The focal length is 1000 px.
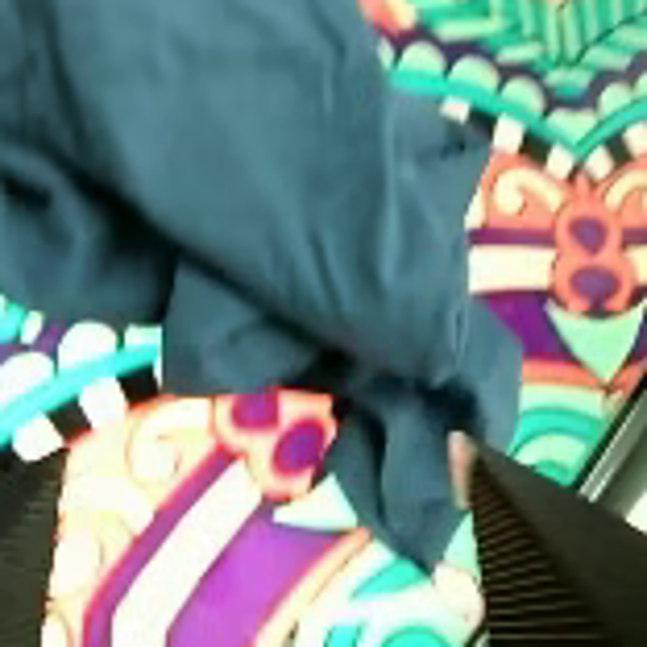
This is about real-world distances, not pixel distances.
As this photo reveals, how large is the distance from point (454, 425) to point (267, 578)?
0.408 ft

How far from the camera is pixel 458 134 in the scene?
21.17 inches

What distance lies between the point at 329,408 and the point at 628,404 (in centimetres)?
18.6

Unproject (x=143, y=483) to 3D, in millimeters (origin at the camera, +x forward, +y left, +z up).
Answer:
(440, 80, -71)

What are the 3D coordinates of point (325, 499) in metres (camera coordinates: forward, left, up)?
(0.476, -0.001, -0.084)

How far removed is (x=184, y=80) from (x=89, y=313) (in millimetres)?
111

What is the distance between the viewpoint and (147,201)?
1.411ft

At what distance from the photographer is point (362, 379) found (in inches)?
19.23

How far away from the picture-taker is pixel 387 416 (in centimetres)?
49.0

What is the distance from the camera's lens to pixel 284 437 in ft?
1.543

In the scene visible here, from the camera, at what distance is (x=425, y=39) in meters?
0.545

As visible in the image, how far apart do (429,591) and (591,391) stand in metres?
0.148

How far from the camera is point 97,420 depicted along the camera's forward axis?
43.5 centimetres

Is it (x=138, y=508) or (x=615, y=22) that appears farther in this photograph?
(x=615, y=22)

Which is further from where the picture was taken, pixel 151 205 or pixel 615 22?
pixel 615 22

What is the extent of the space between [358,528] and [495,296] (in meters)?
0.149

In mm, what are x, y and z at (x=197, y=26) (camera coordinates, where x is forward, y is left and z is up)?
(440, 56, 132)

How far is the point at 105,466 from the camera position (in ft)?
1.423

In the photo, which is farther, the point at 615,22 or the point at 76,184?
the point at 615,22

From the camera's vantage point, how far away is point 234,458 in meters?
0.459

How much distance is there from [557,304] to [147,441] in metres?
0.244
